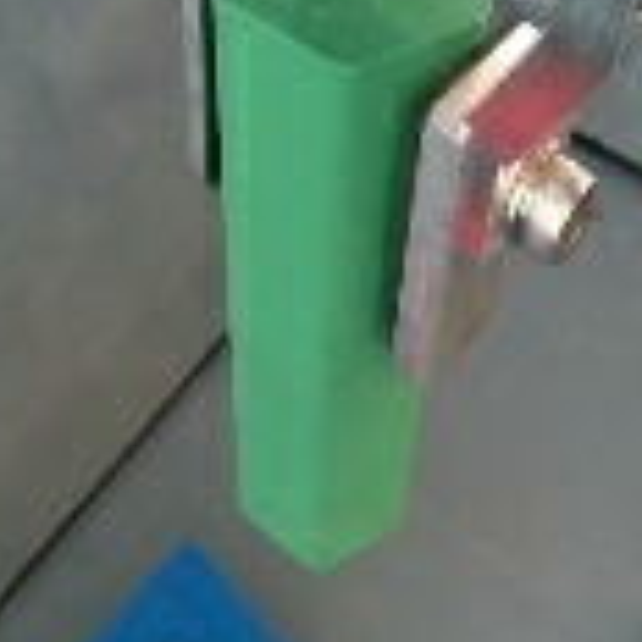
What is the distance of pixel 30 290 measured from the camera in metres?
0.428

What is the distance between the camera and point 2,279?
0.420 meters

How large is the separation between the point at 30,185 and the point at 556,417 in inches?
11.45

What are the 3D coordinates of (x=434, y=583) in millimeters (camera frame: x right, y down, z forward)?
(55, 96, 418)

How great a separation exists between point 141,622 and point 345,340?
0.232m

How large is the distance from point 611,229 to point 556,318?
0.243 feet

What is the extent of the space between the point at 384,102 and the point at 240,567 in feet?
1.066

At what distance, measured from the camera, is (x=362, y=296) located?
147 millimetres

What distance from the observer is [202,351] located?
48.5 centimetres

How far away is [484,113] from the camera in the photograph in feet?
0.376

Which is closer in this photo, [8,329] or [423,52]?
[423,52]

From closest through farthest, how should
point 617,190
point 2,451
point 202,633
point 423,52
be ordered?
point 423,52
point 202,633
point 2,451
point 617,190

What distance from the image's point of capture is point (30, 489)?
41.7cm

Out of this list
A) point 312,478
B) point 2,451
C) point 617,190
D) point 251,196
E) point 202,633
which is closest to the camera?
point 251,196

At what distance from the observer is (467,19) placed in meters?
0.123

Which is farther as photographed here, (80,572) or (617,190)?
(617,190)

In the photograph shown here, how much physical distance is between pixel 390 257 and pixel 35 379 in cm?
31.9

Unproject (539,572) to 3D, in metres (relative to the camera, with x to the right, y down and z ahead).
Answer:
(0.106, 0.092, 0.422)

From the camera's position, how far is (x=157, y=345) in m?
0.468

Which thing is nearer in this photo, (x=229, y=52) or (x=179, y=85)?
(x=229, y=52)

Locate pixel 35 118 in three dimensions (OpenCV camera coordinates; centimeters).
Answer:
(-14.5, -7.7, 43.9)

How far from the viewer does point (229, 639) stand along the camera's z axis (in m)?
0.346

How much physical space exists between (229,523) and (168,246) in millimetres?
122
